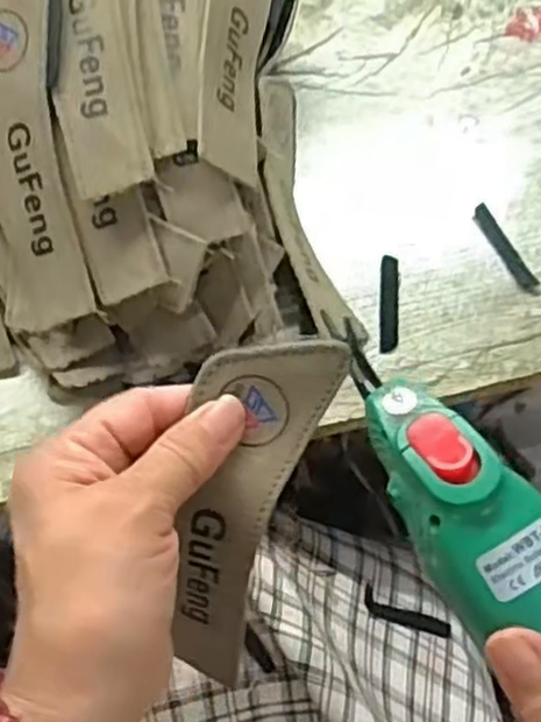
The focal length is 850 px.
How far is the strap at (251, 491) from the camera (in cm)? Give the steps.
Edges: (319, 338), (196, 671)
Actual size ≈ 12.6 cm
Size in pixels = √((319 − 196)² + (671 − 338)²) = 355 px
Depth = focal length × actual size ÷ size in pixels = 850 × 12.6 ÷ 355 = 30.2 cm
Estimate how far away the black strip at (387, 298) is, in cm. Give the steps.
Edges: (389, 255), (388, 354)
Actual size ≈ 5.1 cm
Size in pixels = √((389 − 388)² + (354 − 255)²) = 99 px
Depth = focal length × actual size ÷ size in pixels = 850 × 5.1 ÷ 99 = 43.8 cm
